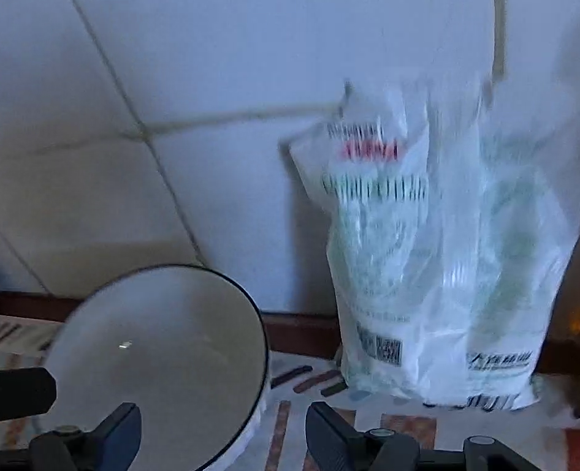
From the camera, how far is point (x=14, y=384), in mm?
139 mm.
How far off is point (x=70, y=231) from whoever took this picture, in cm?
26.2 cm.
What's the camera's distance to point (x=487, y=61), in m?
0.145 m.
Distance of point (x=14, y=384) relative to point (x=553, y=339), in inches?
10.7 in.
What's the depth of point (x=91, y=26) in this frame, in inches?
6.2 in.
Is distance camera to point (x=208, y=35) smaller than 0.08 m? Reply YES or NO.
NO.
